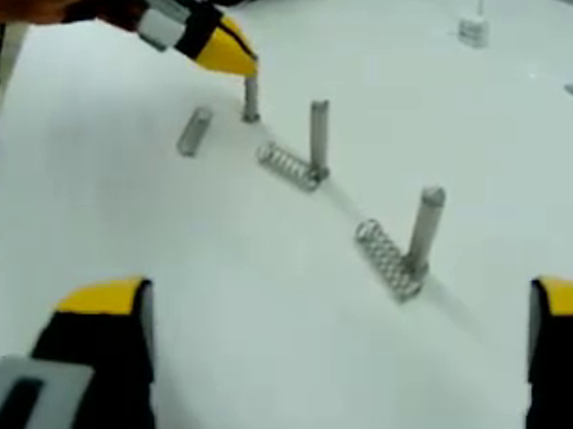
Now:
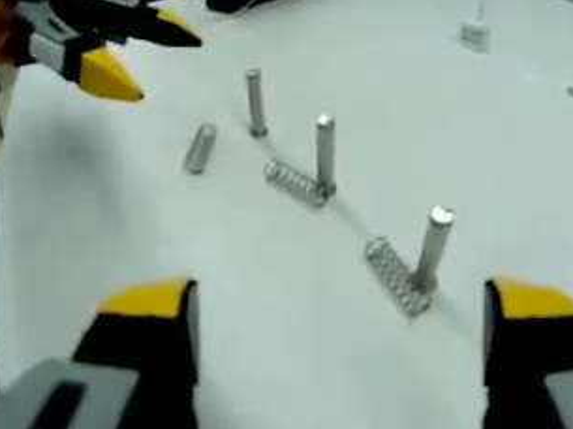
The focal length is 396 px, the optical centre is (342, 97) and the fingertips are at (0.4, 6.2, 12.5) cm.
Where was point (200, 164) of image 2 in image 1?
[193, 146]
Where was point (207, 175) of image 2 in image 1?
[200, 158]
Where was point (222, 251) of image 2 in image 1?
[211, 232]
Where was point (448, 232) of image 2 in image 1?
[439, 213]
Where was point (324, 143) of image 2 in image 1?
[317, 127]
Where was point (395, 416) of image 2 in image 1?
[382, 402]
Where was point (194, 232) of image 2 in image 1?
[184, 213]
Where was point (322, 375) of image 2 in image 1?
[307, 357]
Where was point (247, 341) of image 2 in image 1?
[231, 322]
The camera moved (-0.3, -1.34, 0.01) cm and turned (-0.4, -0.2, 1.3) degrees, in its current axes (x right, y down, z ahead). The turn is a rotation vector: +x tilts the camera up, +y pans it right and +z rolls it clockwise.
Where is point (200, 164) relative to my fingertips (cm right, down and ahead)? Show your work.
Match in image 1: (193, 146)
Lens distortion: small
Without the rotation = (193, 146) rotated by (0.4, 0.2, -1.3) degrees = (196, 146)
Disparity in y = 146 - 164 = -18 px
Pixels from centre = 146 - 97 = 49 px
Depth = (focal length * move down - pixels from centre * move ahead) / disparity = (396 * (-1.34) - 49 * 0.01) / (-18) = (-530.64 - 0.49) / (-18) = -531.13 / (-18) = 29.5 cm
Right of the camera ~ -11.2 cm
Down from the camera ~ 5.2 cm
Offset = (right, down, depth) - fingertips = (-11.2, 5.2, 29.5) - (0.4, 6.2, 12.5) = (-11.6, -1.0, 17.0) cm
Between the fingers? no
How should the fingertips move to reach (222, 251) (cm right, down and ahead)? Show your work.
Match in image 1: (211, 232)
Lens distortion: too large to triangulate
Depth by eye ~ 22.0 cm
Right of the camera ~ -7.3 cm
Down from the camera ~ 9.3 cm
Offset = (right, down, depth) - fingertips = (-7.3, 9.3, 22.0) - (0.4, 6.2, 12.5) = (-7.7, 3.1, 9.5) cm
Between the fingers? no
